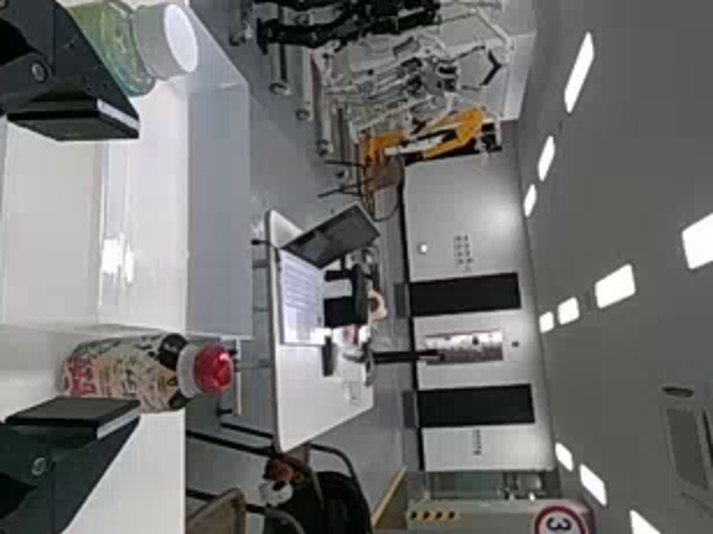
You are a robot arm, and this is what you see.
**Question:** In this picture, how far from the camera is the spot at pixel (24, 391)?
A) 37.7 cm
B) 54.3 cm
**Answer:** A

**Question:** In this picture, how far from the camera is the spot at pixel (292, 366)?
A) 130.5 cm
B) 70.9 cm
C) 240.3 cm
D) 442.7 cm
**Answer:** A

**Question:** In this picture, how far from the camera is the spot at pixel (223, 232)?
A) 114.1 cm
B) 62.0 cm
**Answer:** B

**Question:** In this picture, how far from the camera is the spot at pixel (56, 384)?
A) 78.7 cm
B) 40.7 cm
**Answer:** B

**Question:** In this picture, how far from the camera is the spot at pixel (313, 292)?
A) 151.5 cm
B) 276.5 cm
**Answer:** A

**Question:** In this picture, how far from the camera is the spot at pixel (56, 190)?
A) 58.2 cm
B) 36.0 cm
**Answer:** B

